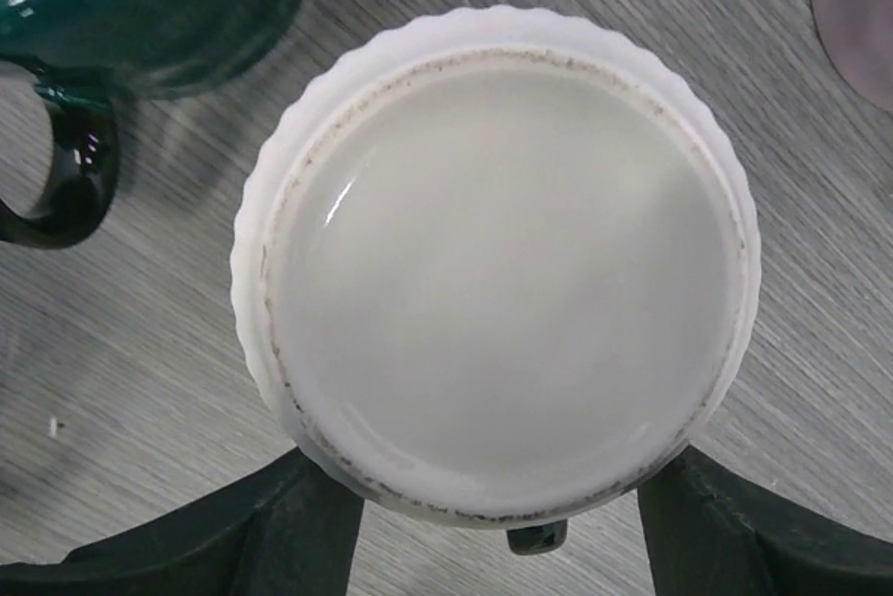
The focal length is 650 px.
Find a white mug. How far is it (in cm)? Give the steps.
Location: (489, 388)
Endpoints: (293, 437), (696, 98)
Apparent span = sqrt((696 - 293)^2 + (437 - 98)^2) = 527 px
Real span: about 7.8 cm
Depth = focal length * real span / apparent span = 650 * 7.8 / 527 = 9.6 cm
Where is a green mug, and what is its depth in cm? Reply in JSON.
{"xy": [97, 51], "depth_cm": 10.9}
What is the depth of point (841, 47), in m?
0.177
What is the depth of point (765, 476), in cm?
22.8
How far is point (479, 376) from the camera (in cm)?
10.0
